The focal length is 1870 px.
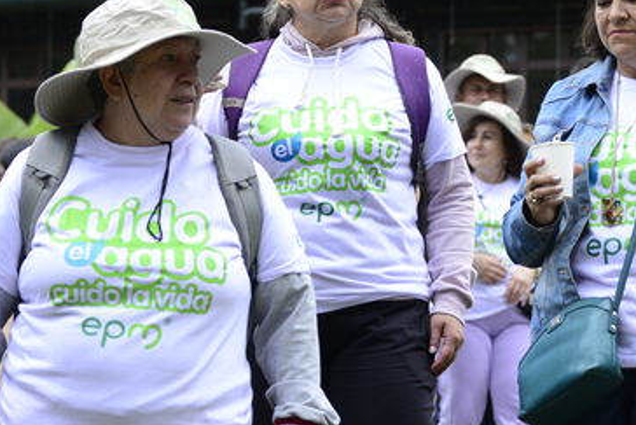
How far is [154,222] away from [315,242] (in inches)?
39.6

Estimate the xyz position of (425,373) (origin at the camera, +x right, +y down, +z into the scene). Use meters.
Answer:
(0.29, 0.44, 5.10)

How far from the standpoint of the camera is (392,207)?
202 inches

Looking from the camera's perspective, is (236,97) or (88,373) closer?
(88,373)

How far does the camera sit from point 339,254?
16.6ft

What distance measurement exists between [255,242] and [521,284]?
4.11 metres

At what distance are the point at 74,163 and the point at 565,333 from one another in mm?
1258

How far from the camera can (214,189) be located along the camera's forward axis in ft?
14.0

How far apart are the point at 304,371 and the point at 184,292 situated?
383 mm

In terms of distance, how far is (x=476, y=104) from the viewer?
9.09 metres

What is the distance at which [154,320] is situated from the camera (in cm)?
405

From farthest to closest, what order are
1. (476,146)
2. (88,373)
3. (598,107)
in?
(476,146), (598,107), (88,373)

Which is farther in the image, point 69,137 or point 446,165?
point 446,165

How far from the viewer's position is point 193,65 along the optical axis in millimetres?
4400

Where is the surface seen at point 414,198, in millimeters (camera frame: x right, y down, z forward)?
(273, -39, 5259)

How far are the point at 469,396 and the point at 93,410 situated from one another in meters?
4.57

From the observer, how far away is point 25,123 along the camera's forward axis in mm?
19430

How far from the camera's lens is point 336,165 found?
5.08 metres

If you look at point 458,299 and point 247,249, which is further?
point 458,299

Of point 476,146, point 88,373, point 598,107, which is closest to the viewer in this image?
point 88,373

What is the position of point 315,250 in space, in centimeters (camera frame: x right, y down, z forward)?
(-1, 10, 507)

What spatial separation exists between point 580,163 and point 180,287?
45.3 inches

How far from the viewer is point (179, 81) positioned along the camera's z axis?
14.3 feet
